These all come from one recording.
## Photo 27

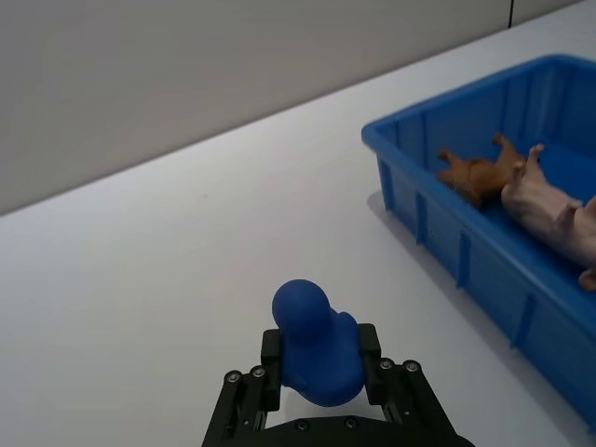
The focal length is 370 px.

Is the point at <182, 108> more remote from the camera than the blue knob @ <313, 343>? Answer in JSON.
{"value": true}
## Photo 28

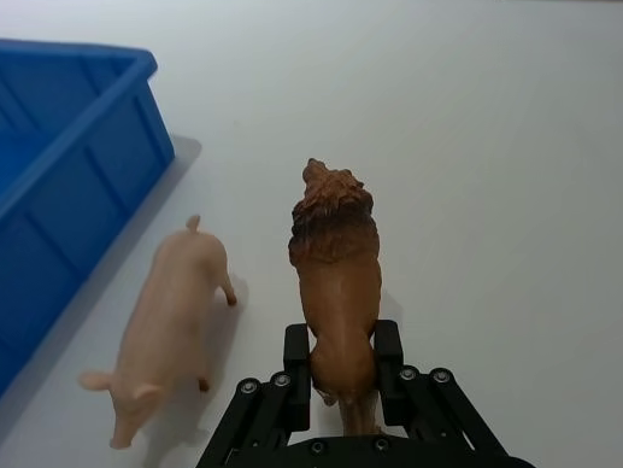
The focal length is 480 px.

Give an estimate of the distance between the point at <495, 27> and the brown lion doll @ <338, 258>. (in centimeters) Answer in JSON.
{"value_cm": 32.8}
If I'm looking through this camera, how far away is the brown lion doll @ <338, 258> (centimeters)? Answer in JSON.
{"value_cm": 16.7}
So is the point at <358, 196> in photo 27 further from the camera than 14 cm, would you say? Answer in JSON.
{"value": true}
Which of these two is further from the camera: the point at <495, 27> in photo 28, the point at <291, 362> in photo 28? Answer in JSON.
{"value": "point at <495, 27> in photo 28"}
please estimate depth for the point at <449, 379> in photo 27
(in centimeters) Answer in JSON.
{"value_cm": 18.6}
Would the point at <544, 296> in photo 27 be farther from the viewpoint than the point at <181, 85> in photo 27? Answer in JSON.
{"value": false}
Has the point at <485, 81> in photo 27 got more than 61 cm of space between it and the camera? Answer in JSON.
{"value": false}
